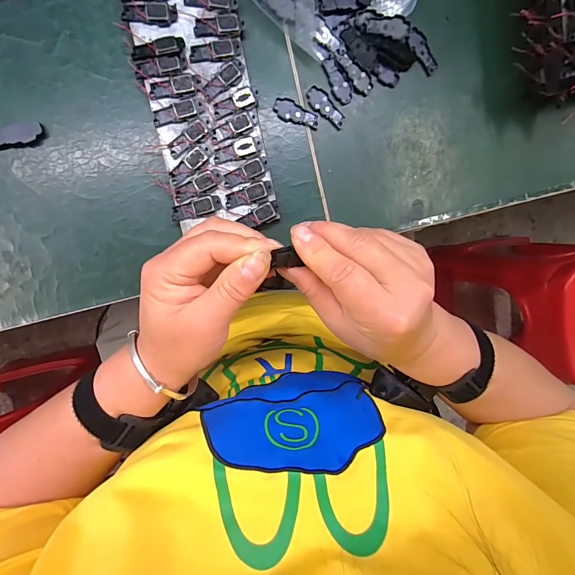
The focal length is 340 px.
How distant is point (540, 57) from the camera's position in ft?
0.952

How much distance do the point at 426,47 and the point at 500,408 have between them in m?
0.320

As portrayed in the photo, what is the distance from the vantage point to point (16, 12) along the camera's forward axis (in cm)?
24.7

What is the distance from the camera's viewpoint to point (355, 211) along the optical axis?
0.969ft

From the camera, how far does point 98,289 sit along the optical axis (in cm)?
26.5

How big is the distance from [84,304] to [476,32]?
40.5cm

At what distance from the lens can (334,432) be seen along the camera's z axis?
23.5 cm

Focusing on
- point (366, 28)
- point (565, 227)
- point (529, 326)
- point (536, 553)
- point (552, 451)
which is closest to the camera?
point (536, 553)

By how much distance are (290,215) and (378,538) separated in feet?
0.762

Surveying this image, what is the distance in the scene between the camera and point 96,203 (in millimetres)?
264

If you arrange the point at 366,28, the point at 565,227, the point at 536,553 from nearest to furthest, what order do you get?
the point at 536,553
the point at 366,28
the point at 565,227

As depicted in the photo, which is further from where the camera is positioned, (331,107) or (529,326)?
(529,326)

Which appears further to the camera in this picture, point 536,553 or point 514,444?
point 514,444

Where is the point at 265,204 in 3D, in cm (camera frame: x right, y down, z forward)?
(-1.8, -6.7, 27.4)

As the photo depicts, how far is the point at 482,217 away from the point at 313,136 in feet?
3.435

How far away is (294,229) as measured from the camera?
202mm

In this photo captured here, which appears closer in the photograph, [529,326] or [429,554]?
[429,554]

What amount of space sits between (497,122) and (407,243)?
0.657 ft

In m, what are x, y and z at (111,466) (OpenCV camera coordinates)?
(-0.132, 0.134, 0.255)

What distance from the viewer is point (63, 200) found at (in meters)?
0.259

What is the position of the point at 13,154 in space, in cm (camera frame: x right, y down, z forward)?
(-20.1, -9.8, 25.0)

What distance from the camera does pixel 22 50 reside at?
249 millimetres

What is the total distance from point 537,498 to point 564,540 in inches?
0.91
